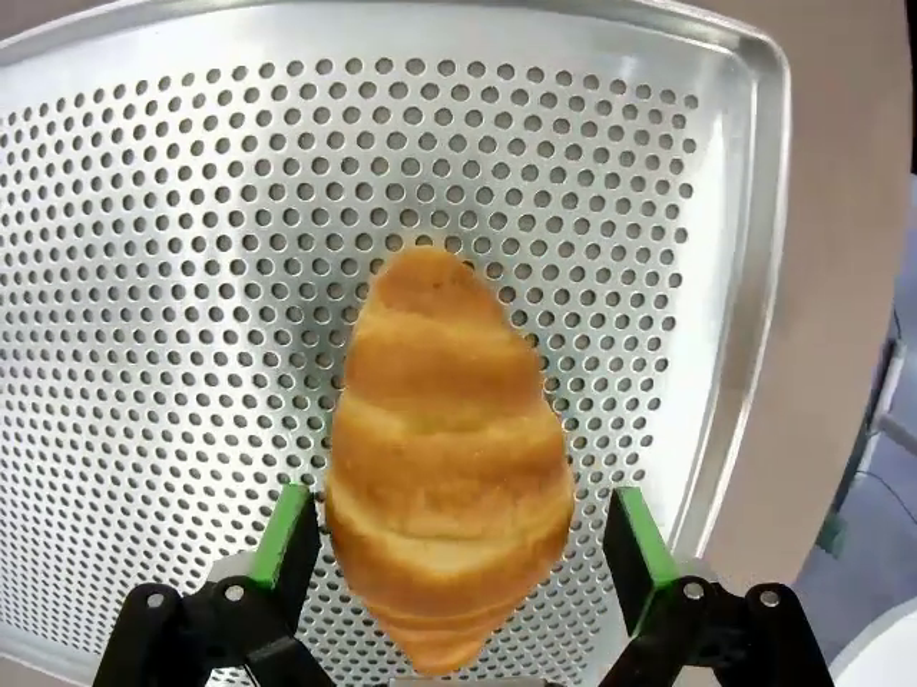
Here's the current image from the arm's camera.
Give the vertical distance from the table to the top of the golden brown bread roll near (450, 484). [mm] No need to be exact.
51 millimeters
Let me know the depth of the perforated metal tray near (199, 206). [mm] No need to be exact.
130 millimeters
